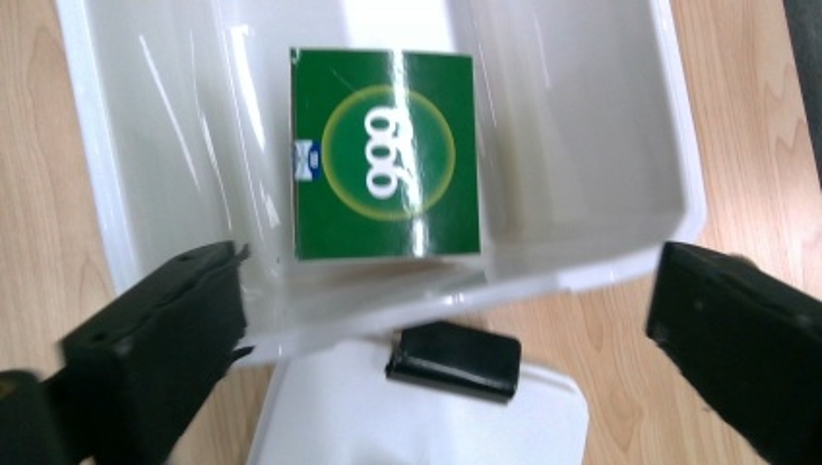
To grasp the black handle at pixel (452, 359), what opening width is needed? 3.4 cm.
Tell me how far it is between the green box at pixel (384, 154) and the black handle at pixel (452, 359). 11.1 cm.
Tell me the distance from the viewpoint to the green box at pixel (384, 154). 17.1 cm.
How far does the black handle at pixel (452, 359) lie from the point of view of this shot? 21.6 cm.
